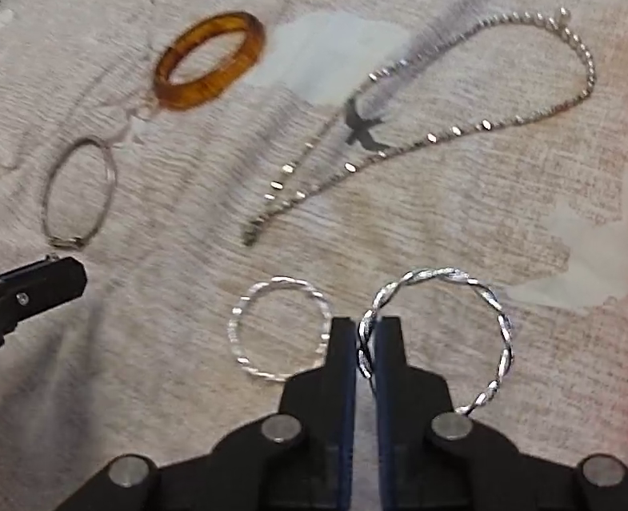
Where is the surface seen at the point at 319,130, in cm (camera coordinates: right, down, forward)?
(0.2, -5.4, 20.9)

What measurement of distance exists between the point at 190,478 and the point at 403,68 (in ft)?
0.63

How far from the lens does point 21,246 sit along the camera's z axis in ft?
0.88

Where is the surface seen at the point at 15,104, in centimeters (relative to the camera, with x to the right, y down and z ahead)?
(-24.8, -11.4, 33.5)

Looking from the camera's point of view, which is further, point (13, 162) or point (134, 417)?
point (13, 162)

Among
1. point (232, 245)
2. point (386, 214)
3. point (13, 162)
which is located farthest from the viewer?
point (13, 162)

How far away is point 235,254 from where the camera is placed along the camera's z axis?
20.0cm

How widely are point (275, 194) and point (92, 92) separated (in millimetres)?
183

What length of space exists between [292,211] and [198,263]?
0.05 meters

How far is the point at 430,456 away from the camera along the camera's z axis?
0.235 ft

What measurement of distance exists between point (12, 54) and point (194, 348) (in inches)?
15.61

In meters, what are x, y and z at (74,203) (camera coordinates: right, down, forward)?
(-0.141, -0.027, 0.262)

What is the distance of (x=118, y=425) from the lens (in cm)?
19.7

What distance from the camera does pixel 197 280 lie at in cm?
20.2

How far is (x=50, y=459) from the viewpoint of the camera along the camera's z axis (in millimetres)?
204

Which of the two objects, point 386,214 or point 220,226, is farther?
point 220,226

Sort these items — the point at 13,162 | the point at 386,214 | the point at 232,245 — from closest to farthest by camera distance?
the point at 386,214, the point at 232,245, the point at 13,162

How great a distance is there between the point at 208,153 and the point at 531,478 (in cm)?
20.2

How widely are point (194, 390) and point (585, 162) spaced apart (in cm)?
17.1

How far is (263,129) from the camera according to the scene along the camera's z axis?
219mm

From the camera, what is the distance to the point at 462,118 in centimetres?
18.7

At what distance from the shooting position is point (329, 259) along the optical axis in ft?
0.60

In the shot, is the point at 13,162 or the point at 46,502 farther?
the point at 13,162
